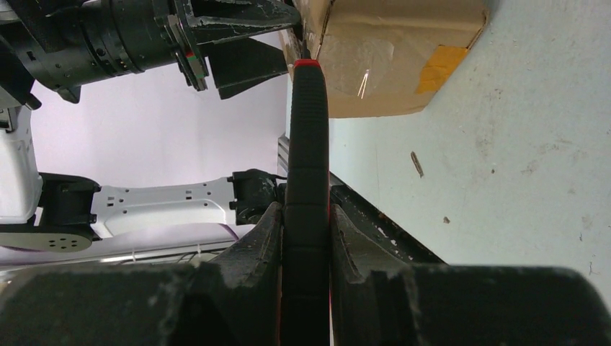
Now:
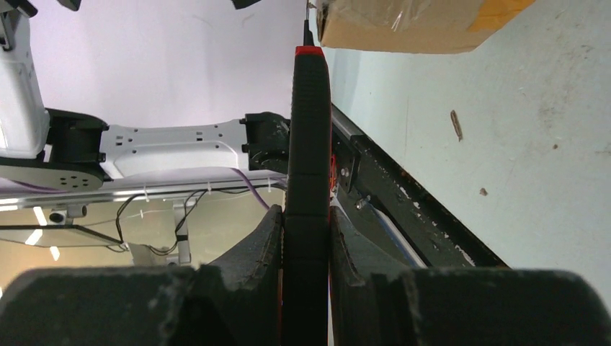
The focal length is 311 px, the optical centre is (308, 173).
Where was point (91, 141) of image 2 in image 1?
[82, 203]
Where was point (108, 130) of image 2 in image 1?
[100, 191]
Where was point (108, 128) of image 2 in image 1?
[100, 189]
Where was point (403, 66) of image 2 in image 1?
[369, 120]
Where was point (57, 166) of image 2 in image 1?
[47, 230]
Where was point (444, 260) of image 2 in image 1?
hidden
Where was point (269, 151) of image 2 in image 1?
[256, 208]
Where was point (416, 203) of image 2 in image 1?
[393, 241]
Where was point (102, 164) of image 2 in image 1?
[93, 225]
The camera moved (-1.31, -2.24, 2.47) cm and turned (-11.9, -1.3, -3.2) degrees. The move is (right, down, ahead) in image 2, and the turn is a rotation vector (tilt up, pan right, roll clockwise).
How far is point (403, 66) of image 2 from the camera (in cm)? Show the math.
Same point in image 1: (369, 120)
Lens distortion: small
With the camera's turn undone = (369, 120) rotated by (11.9, 1.3, 3.2) degrees = (385, 54)
Shift in x = 385 - 403 = -18 px
Pixels from centre = 385 - 308 = 77 px
Depth = (focal length * move right - pixels from centre * move ahead) / shift = (311 * (-1.31) - 77 * 2.47) / (-18) = (-407.41 - 190.19) / (-18) = -597.6 / (-18) = 33.2 cm
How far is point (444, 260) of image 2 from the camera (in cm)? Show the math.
Same point in image 1: hidden, so can't triangulate
Estimated depth: about 28.4 cm
